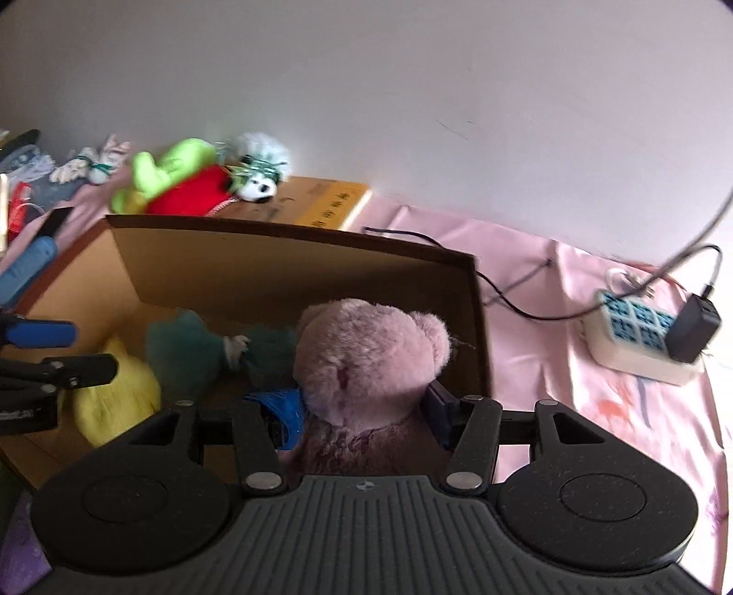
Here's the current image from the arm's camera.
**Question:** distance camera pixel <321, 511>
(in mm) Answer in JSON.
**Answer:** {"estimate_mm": 49}

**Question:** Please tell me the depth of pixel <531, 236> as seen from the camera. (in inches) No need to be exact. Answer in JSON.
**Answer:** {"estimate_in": 18}

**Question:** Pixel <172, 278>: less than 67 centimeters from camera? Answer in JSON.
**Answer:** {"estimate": true}

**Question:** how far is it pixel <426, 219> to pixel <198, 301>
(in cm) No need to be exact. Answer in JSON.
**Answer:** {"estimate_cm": 32}

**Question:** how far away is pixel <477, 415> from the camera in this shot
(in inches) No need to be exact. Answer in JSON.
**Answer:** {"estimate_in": 3}

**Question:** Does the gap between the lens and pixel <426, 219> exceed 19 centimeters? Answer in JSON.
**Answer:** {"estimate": true}

